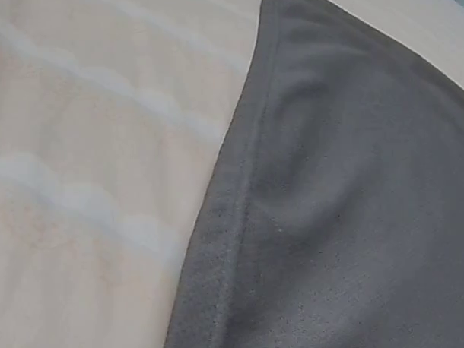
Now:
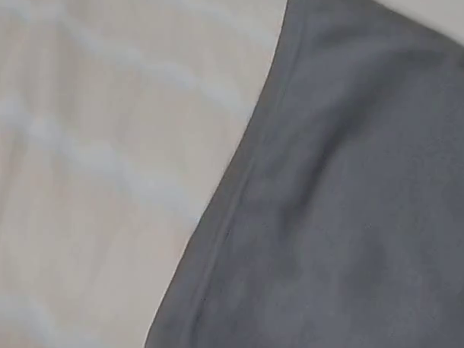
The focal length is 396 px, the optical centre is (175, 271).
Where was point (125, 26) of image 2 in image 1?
[59, 29]
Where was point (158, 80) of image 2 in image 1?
[89, 87]
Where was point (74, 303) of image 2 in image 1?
out of view
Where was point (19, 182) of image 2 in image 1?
out of view
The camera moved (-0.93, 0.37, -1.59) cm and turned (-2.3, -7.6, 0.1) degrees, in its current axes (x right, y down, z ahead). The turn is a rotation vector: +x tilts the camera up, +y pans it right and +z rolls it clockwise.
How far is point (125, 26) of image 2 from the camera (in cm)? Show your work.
Match in image 1: (59, 29)
Lens distortion: too large to triangulate
Estimated depth ≈ 21.8 cm
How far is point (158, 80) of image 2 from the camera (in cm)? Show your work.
Match in image 1: (89, 87)
Lens distortion: too large to triangulate
Estimated depth ≈ 20.2 cm
